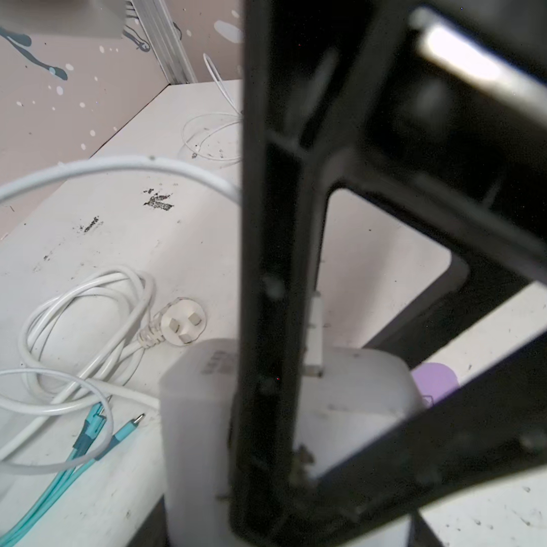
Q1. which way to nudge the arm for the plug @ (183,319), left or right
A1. left

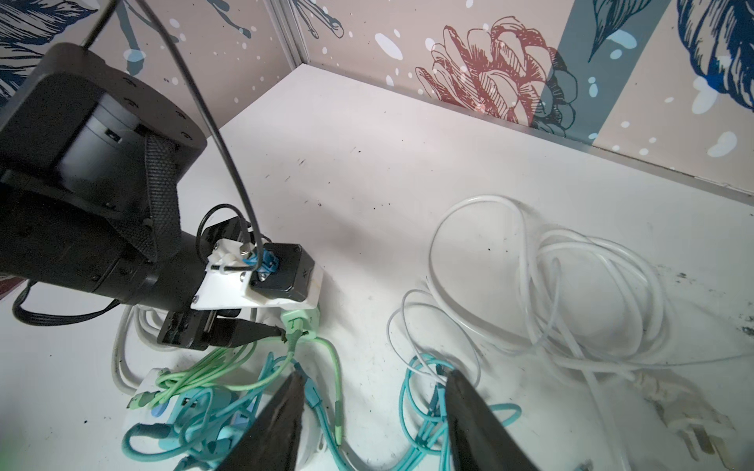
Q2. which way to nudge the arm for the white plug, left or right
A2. right

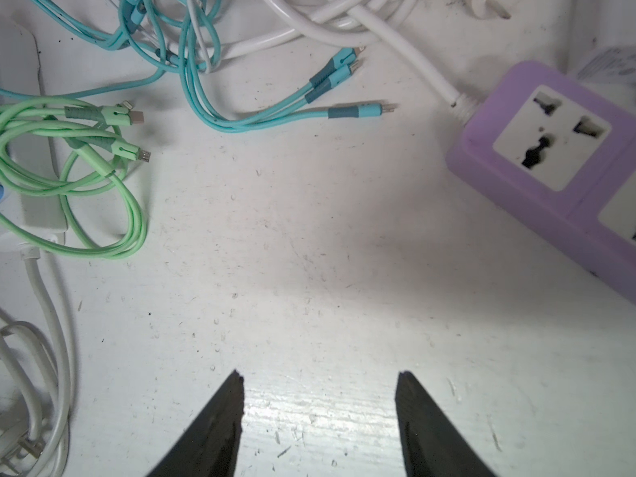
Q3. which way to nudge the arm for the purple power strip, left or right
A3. right

